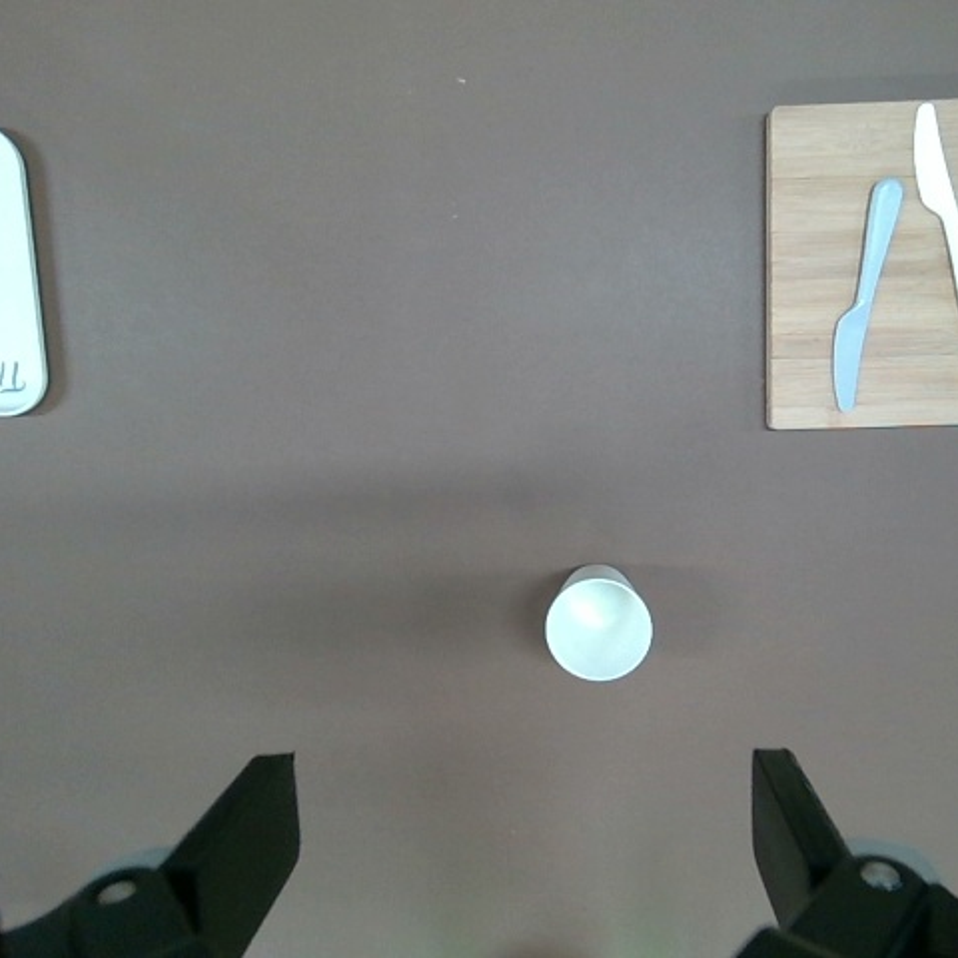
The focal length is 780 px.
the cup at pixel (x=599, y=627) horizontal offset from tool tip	right: 1.3 in
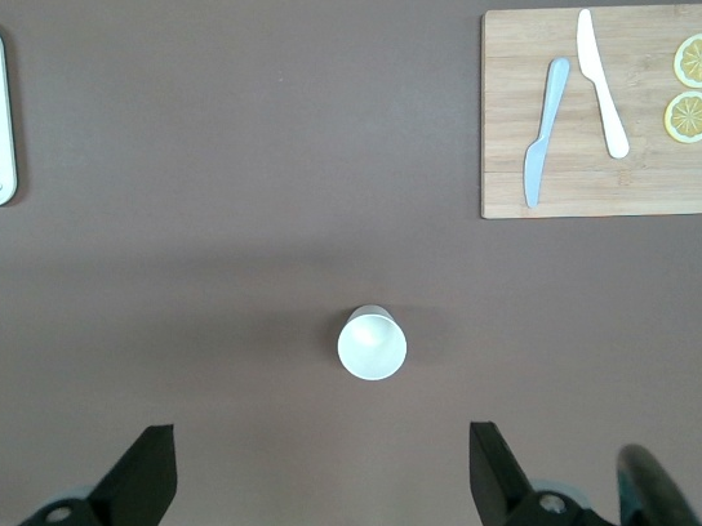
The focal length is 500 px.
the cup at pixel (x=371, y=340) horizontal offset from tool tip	right: 1.3 in
